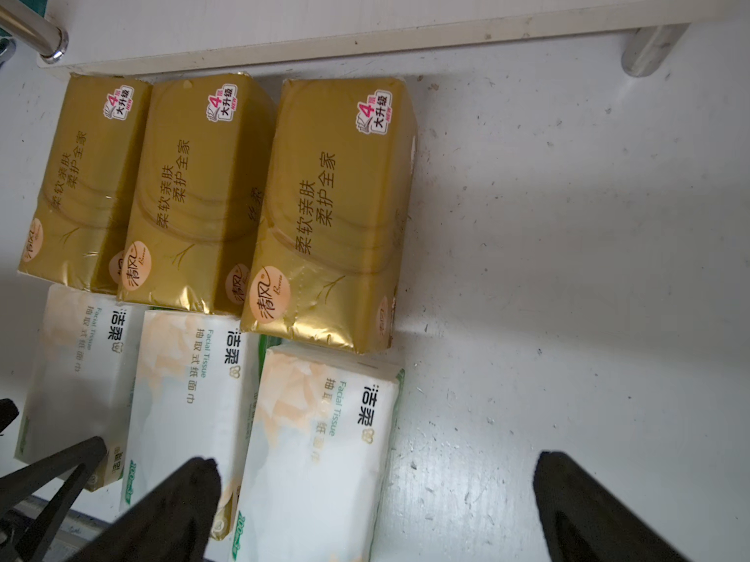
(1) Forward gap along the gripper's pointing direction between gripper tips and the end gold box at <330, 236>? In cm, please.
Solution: Measured along the approach axis, the fingertips are short of the end gold box at <330, 236> by 12.3 cm.
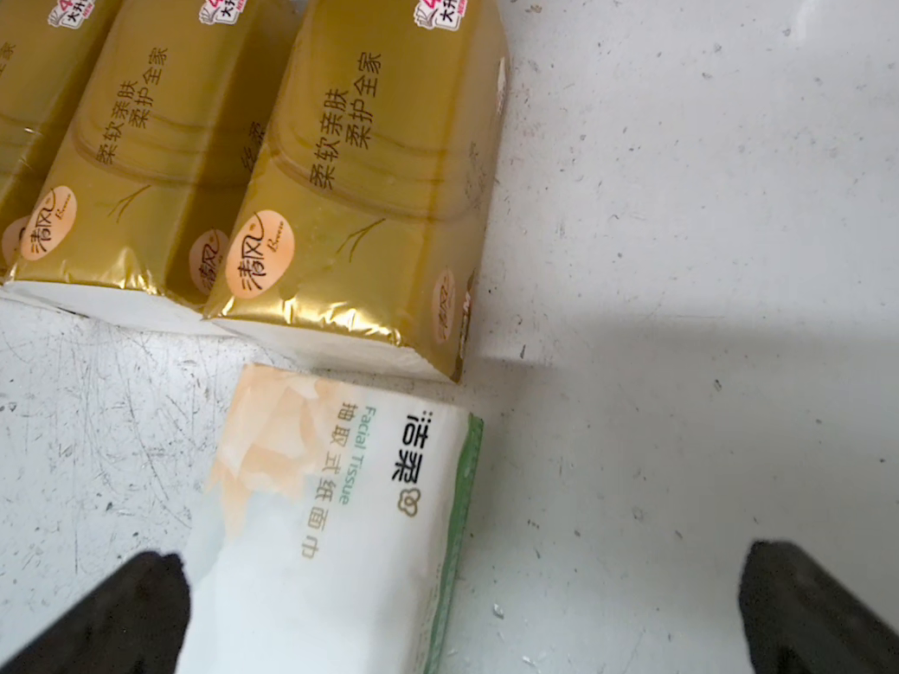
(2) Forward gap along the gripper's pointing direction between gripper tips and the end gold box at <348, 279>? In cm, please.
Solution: Measured along the approach axis, the fingertips are short of the end gold box at <348, 279> by 11.7 cm.
